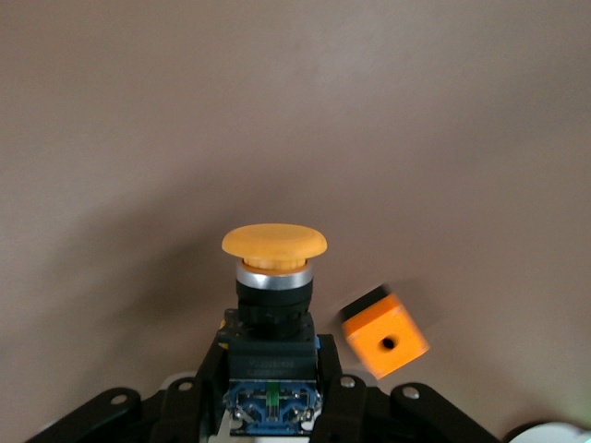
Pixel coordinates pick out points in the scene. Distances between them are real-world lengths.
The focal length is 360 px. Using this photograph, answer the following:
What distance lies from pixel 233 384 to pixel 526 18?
1.609 ft

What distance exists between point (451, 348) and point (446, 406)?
479 mm

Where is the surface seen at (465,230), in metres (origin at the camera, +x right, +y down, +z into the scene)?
(0.223, 0.010, 0.472)

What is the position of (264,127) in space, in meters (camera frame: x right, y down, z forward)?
(-0.039, -0.113, 0.423)

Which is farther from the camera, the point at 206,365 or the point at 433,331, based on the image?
the point at 433,331

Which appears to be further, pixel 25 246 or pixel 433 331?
pixel 433 331

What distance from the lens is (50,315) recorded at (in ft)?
1.551

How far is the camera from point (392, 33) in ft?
1.318

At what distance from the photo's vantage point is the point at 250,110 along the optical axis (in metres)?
0.417

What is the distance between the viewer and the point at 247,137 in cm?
42.6

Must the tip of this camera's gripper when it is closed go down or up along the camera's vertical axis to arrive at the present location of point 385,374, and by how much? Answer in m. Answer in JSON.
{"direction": "down", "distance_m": 0.133}

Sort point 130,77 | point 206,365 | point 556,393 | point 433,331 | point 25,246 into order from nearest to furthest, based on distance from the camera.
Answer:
1. point 206,365
2. point 130,77
3. point 25,246
4. point 433,331
5. point 556,393

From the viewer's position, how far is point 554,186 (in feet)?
1.513

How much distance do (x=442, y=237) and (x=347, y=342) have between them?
0.197 metres

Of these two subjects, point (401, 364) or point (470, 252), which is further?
point (470, 252)

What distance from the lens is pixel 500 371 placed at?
53.9 centimetres

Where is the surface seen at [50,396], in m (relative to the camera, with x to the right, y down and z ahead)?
(-0.355, 0.249, 0.508)

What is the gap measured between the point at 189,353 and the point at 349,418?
1.511 ft

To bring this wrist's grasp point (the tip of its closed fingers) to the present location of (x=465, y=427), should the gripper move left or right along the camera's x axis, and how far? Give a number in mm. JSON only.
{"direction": "right", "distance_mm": 55}

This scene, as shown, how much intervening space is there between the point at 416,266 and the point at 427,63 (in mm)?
255

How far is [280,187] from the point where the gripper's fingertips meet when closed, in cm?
29.9

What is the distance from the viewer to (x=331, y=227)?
461 mm

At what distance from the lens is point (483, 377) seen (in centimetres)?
54.1

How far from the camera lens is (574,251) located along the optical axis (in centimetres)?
48.9

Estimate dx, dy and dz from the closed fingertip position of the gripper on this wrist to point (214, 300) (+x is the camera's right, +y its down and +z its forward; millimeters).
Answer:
(-101, 45, 317)

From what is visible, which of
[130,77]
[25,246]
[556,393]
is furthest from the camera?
[556,393]

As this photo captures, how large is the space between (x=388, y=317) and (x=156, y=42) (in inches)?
16.24
